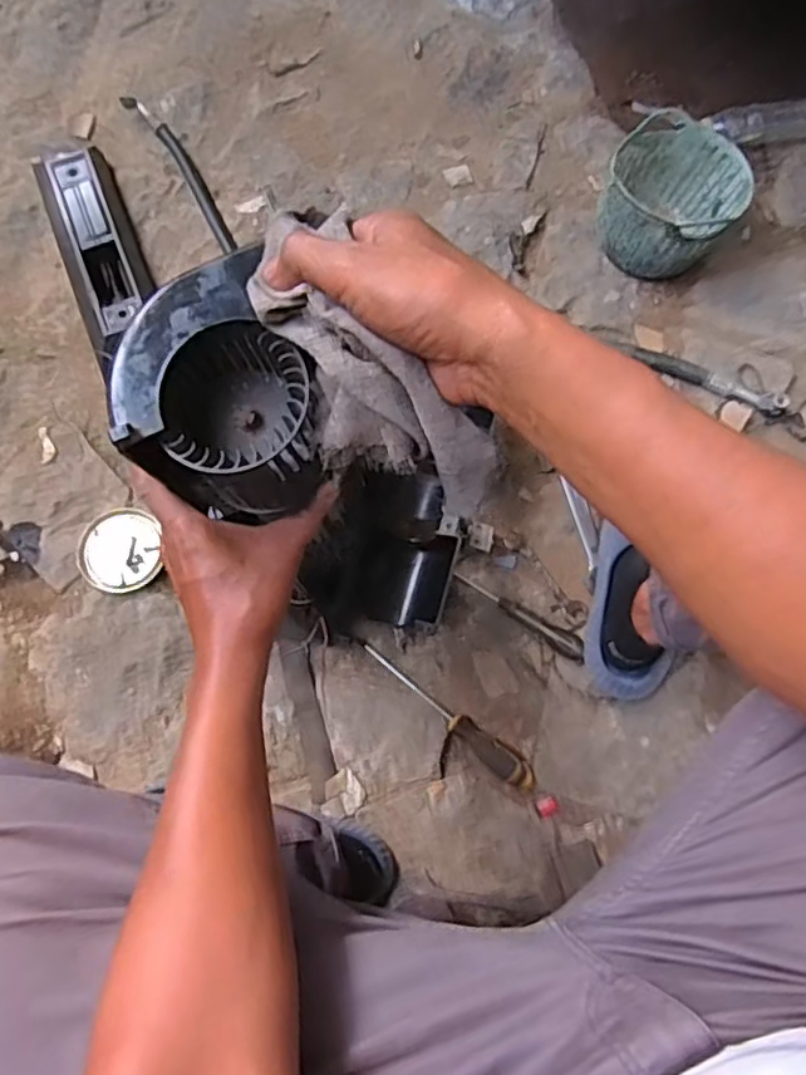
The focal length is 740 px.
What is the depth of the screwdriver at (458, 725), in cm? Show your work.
Opposite edges: (363, 639), (531, 791)
Physical size parallel to the image plane ≈ 26.7 cm
Size in the image = √((531 − 363)² + (791 − 639)²) = 227 px
Distance = focal length × physical size / size in the image = 740 × 26.7 / 227 = 87.0 cm
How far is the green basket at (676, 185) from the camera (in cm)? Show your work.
Opposite edges: (729, 138), (610, 261)
Physical size parallel to the image plane ≈ 23.9 cm
Size in the image = √((729 − 610)² + (261 − 138)²) = 171 px
Distance = focal length × physical size / size in the image = 740 × 23.9 / 171 = 103.4 cm
